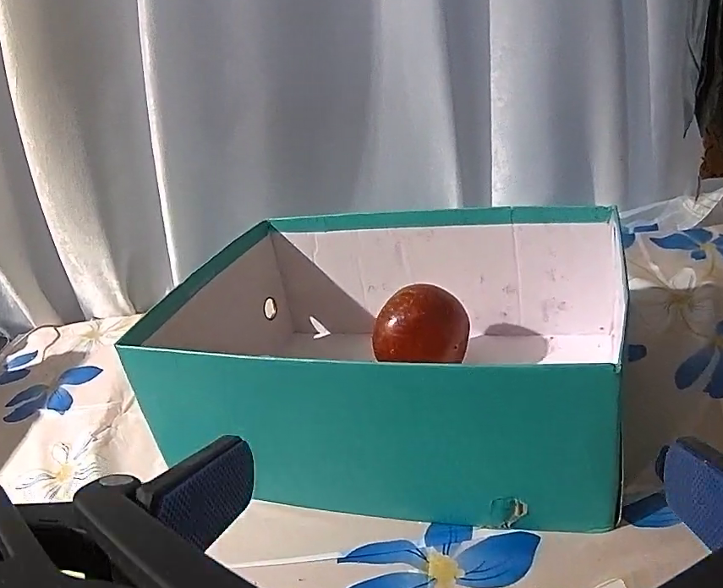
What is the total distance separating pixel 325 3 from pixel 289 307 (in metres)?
0.290

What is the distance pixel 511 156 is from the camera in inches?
25.07

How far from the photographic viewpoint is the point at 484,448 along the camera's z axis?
0.981 feet

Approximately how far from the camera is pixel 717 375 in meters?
0.387

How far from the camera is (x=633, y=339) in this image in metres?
0.457

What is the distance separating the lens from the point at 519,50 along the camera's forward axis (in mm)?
580

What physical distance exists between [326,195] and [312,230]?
5.66 inches

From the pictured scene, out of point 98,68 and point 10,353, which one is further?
point 10,353

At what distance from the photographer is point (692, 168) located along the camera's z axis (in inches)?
25.09

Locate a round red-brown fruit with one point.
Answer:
(421, 325)

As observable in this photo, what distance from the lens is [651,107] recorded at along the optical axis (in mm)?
602

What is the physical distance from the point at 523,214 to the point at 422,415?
21.3cm

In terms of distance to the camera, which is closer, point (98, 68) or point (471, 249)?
point (471, 249)

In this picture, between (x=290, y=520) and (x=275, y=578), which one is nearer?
(x=275, y=578)

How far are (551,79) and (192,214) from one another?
0.388 meters

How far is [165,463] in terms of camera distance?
43.5 cm

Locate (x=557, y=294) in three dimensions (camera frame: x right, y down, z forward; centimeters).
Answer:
(15.1, 0.1, 47.2)

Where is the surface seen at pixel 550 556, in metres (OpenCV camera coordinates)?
(0.094, 0.137, 0.297)
